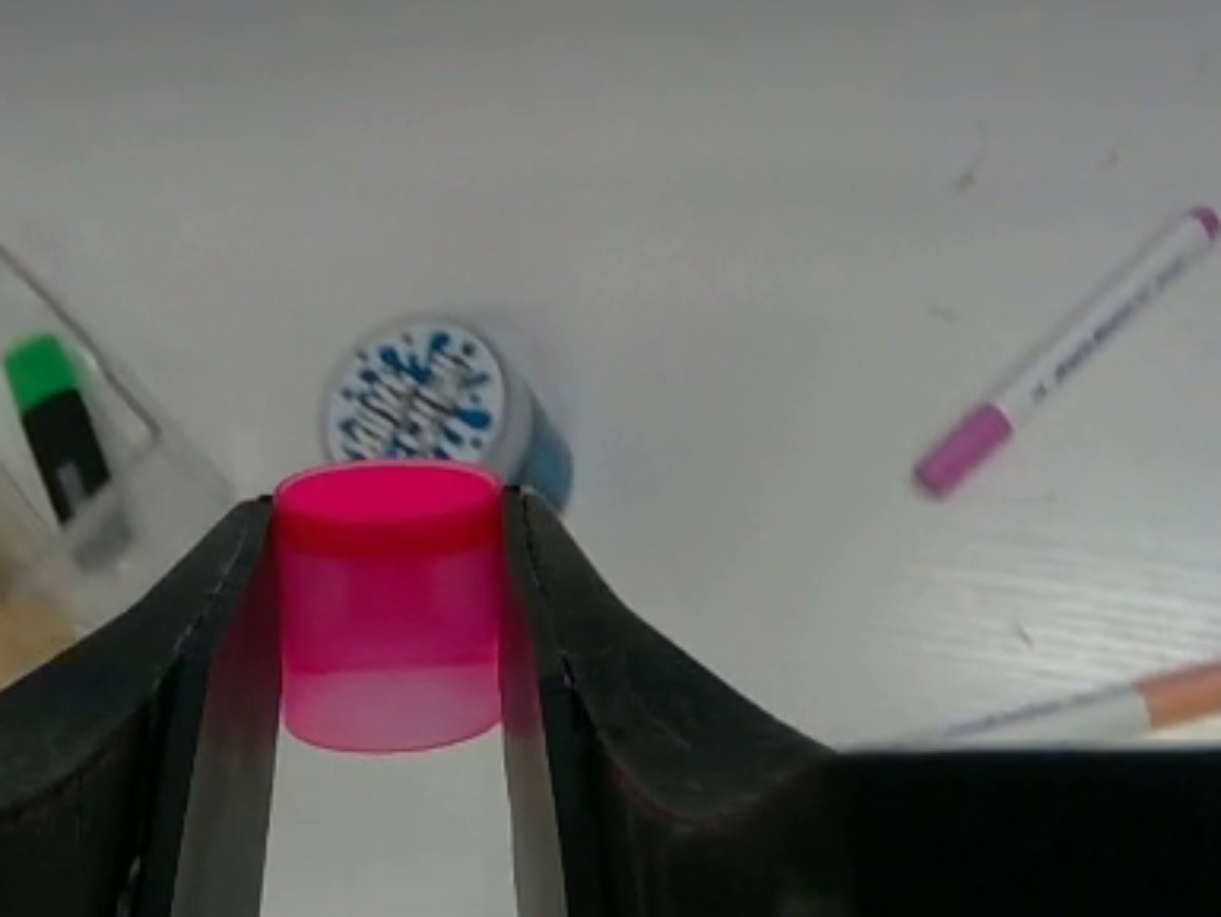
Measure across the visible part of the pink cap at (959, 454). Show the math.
Physical size ≈ 3.2 cm
Edge pixels: (926, 488), (1000, 414)
Size in pixels = √((1000 - 926)² + (488 - 414)²) = 105 px
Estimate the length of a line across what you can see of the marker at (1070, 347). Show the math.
Physical size ≈ 12.8 cm
Edge pixels: (924, 487), (1213, 211)
Size in pixels = √((1213 - 924)² + (487 - 211)²) = 400 px
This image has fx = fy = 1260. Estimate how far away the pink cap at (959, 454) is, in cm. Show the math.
Depth = focal length · physical size / size in pixels = 1260 · 3.2 / 105 = 38.4 cm
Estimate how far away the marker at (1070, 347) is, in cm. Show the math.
Depth = focal length · physical size / size in pixels = 1260 · 12.8 / 400 = 40.3 cm
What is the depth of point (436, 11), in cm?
54.8
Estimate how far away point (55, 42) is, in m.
0.629
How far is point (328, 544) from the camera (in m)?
0.133
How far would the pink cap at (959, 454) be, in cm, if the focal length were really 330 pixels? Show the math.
Depth = focal length · physical size / size in pixels = 330 · 3.2 / 105 = 10.1 cm
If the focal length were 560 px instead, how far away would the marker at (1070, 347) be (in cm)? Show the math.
Depth = focal length · physical size / size in pixels = 560 · 12.8 / 400 = 17.9 cm
